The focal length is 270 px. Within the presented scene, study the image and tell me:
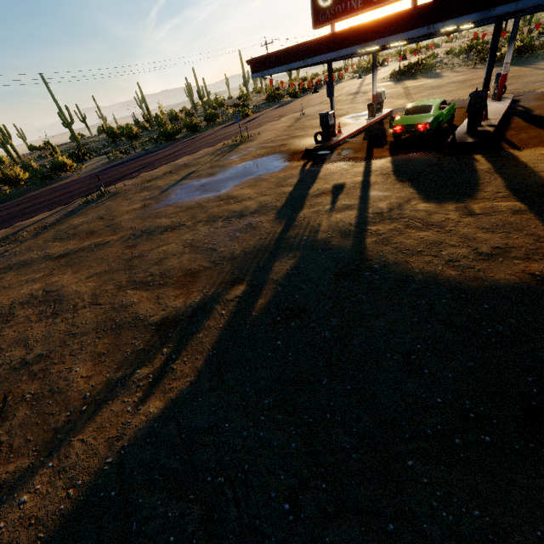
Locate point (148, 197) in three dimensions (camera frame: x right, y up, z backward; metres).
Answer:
(-6.47, 3.89, -14.23)

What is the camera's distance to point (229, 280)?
6.90 metres

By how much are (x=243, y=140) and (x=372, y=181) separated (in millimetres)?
15211

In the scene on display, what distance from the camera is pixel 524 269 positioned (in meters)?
5.14

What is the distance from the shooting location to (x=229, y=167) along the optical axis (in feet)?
53.0

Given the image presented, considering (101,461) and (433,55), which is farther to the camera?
(433,55)

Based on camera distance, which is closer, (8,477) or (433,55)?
(8,477)

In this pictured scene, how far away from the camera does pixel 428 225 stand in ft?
23.1

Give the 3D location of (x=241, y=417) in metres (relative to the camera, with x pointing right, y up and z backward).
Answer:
(-0.44, -2.13, -3.97)

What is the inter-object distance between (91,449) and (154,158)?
23907 millimetres

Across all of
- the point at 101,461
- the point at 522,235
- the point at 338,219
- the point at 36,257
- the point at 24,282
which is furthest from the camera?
the point at 36,257

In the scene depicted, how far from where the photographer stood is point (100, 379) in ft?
16.8

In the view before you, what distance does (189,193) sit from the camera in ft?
44.3

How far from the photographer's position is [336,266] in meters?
6.42

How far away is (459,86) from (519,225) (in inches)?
1069

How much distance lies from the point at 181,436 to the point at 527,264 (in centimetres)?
681

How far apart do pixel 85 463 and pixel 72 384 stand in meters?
1.75

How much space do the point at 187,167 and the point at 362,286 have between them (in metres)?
16.3

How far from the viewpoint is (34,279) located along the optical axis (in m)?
9.08

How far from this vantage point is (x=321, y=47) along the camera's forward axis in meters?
11.4

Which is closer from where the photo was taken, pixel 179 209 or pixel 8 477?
pixel 8 477

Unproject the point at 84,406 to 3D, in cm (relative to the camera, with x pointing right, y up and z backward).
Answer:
(-324, -233, -471)

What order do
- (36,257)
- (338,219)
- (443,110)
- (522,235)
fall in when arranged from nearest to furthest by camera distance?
(522,235)
(338,219)
(36,257)
(443,110)
